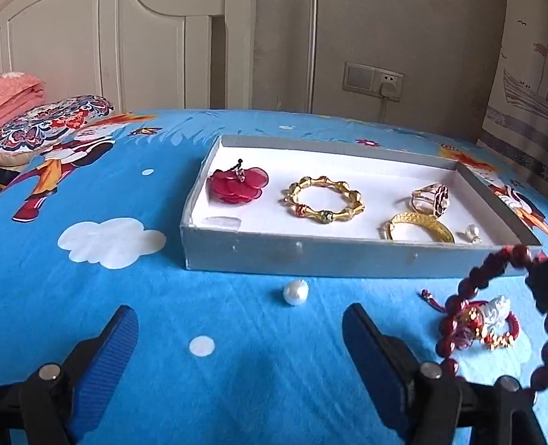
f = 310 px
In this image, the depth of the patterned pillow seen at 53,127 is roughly 0.53 meters.
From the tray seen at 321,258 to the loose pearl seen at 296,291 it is 0.03 meters.
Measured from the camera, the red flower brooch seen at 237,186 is 0.24 meters away.
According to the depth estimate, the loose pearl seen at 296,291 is 0.17 meters from the camera.
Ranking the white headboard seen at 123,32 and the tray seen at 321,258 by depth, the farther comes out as the white headboard.
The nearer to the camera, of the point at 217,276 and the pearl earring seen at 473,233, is the point at 217,276.
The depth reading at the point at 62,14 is 0.71 meters.
